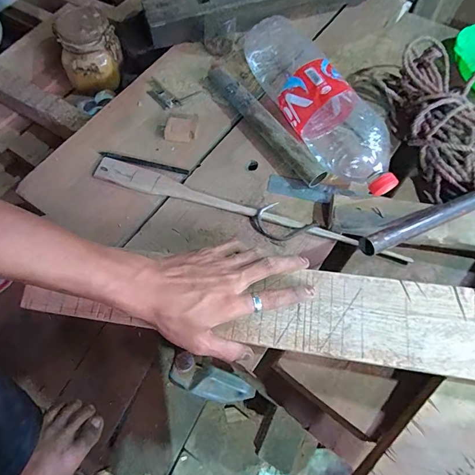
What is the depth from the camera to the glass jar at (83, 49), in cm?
65.4
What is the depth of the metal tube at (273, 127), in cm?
49.7
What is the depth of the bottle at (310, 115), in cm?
47.8
